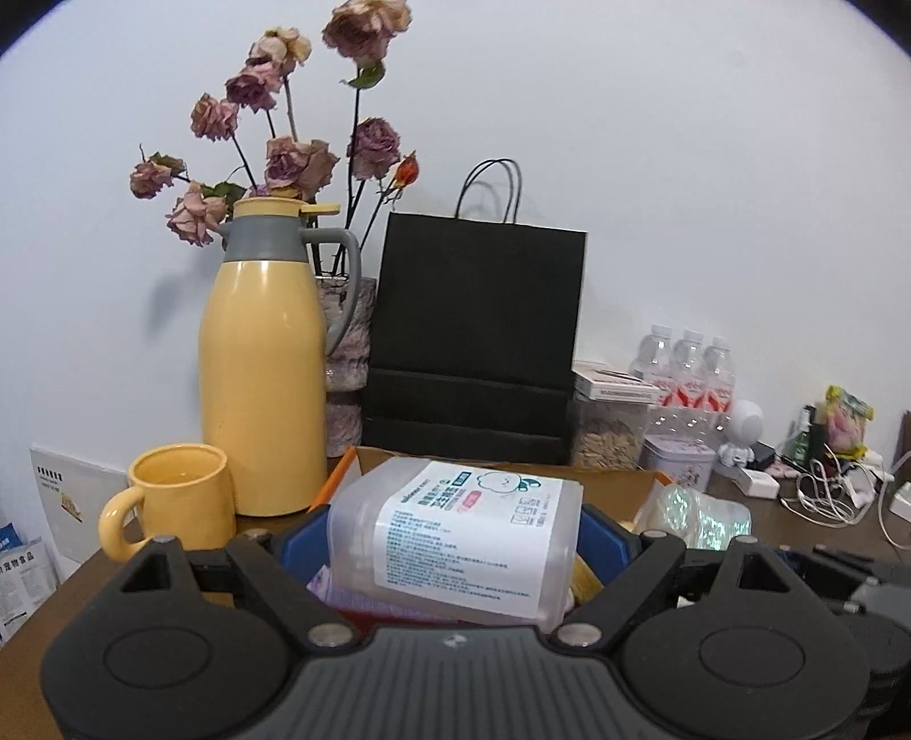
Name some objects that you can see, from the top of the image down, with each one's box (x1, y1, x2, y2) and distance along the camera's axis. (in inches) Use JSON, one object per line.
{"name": "dried rose", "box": [225, 61, 281, 112], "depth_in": 12.1}
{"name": "dried rose", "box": [191, 93, 239, 141], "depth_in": 14.1}
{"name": "dried rose", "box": [352, 118, 401, 180], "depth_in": 14.9}
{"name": "dried rose", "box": [265, 136, 339, 200], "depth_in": 14.5}
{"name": "dried rose", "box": [389, 151, 420, 190], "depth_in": 14.1}
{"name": "dried rose", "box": [130, 161, 173, 199], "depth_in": 14.9}
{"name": "dried rose", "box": [167, 182, 227, 246], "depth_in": 13.9}
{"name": "yellow thermos jug", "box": [199, 197, 361, 516], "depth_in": 13.9}
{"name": "black paper bag", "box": [363, 213, 586, 463], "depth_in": 20.3}
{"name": "clear plastic water bottle", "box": [629, 324, 675, 406], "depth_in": 23.7}
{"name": "clear plastic water bottle", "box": [671, 330, 707, 410], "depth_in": 23.8}
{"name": "clear plastic water bottle", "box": [702, 336, 736, 414], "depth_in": 23.6}
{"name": "clear food jar", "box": [571, 363, 661, 470], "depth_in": 20.0}
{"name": "yellow mug", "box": [99, 443, 236, 562], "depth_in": 11.1}
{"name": "cardboard box", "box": [314, 447, 671, 523], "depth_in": 16.8}

